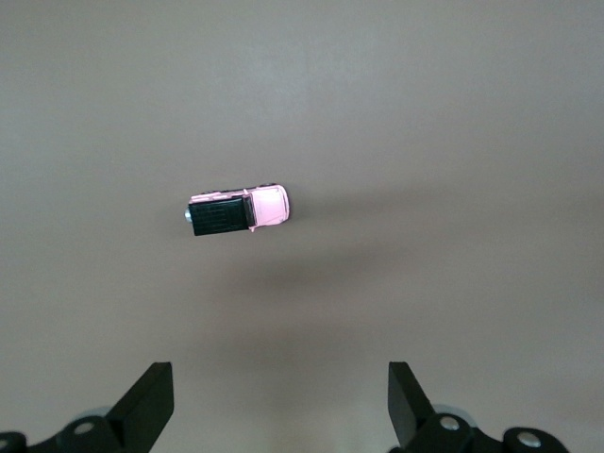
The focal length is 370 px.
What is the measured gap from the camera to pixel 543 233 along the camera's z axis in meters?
0.508

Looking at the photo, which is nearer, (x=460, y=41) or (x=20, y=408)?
(x=460, y=41)

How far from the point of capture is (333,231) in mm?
508

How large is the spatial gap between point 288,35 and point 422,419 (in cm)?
44.6

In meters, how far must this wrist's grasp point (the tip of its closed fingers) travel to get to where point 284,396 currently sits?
0.463

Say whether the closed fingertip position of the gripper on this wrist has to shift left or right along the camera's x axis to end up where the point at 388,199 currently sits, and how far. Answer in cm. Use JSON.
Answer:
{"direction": "right", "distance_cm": 12.3}

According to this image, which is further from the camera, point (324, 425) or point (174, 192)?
point (324, 425)

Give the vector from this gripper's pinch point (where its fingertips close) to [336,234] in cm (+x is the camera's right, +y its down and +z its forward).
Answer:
(5.4, -5.7, 34.5)

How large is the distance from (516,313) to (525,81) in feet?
1.066

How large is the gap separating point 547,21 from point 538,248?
0.953 ft

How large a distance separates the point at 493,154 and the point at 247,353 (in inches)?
17.71

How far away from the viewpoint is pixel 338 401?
0.582 meters

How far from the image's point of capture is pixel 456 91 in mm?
458

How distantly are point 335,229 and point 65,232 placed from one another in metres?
0.378

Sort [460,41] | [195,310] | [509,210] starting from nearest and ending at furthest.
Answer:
[460,41]
[509,210]
[195,310]

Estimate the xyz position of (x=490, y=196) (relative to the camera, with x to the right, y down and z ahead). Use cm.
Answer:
(25.2, -4.6, 49.4)

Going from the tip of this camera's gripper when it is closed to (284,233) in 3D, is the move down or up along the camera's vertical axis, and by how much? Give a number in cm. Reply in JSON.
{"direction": "up", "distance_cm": 5.8}

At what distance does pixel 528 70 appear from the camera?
45.2cm

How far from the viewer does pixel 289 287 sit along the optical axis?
53.0cm

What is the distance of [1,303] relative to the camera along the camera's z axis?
53.7 cm

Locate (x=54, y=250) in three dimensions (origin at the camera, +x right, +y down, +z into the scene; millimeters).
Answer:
(-357, 28, 516)

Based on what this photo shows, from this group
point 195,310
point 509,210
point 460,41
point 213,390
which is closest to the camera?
point 460,41

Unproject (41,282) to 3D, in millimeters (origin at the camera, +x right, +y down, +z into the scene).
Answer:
(-384, 76, 529)

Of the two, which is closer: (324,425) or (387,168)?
(387,168)

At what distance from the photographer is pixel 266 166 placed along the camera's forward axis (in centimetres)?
48.5

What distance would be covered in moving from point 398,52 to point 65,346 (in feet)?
2.083

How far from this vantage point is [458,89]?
458 mm
